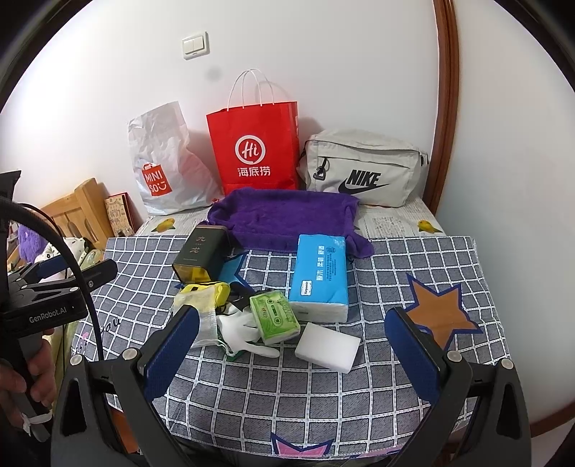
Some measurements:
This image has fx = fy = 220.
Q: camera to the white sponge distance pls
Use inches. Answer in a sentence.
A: The distance from the camera to the white sponge comes out to 10.8 inches.
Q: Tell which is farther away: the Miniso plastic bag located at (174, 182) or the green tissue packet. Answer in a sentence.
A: Ranking the Miniso plastic bag located at (174, 182) and the green tissue packet by depth, the farther comes out as the Miniso plastic bag.
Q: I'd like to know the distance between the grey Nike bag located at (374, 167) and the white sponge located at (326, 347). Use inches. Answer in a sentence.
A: A string stretched from the grey Nike bag located at (374, 167) to the white sponge located at (326, 347) would measure 18.5 inches.
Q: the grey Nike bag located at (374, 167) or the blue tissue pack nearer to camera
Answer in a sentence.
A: Comparing the grey Nike bag located at (374, 167) with the blue tissue pack, the nearer to the camera is the blue tissue pack.
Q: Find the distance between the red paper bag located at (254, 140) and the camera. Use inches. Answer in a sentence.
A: The red paper bag located at (254, 140) has a depth from the camera of 20.8 inches.
